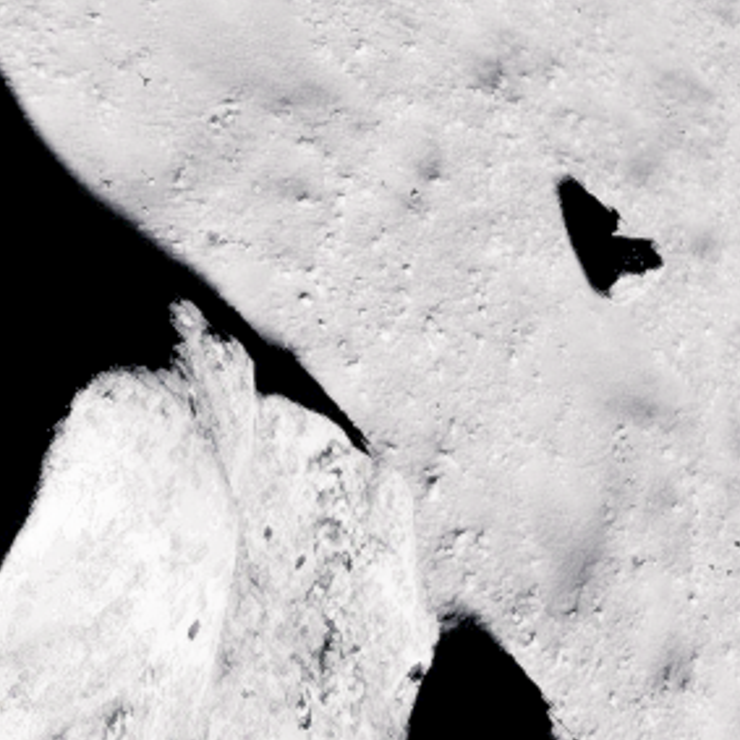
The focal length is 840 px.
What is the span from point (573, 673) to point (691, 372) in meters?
3.29

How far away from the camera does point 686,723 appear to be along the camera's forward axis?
21.8 feet

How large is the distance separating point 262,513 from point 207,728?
1.08 m

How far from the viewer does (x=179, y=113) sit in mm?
5272

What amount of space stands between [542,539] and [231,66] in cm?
402

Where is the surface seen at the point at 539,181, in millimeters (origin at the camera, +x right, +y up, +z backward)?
(1520, 1714, -7348)

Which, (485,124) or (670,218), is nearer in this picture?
(485,124)

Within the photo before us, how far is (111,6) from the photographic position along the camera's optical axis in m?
5.16

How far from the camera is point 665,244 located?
27.5 ft

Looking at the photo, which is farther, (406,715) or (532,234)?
(532,234)

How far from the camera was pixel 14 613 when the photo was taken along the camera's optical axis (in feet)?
6.28

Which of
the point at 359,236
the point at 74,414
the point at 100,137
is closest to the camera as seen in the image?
the point at 74,414

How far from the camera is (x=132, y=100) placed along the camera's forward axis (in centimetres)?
509

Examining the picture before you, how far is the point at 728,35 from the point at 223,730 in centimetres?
1104

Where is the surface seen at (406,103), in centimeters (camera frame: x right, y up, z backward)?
(30, 219, -658)

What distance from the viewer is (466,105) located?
7.03 metres

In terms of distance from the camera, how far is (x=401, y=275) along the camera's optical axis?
6066 millimetres

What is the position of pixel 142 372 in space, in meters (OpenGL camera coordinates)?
(-0.57, 0.00, -2.09)

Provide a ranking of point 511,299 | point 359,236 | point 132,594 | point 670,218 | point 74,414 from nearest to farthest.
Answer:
point 74,414 < point 132,594 < point 359,236 < point 511,299 < point 670,218

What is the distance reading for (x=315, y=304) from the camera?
5.54 meters

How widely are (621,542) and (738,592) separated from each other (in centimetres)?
155

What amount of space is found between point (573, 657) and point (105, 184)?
445 cm
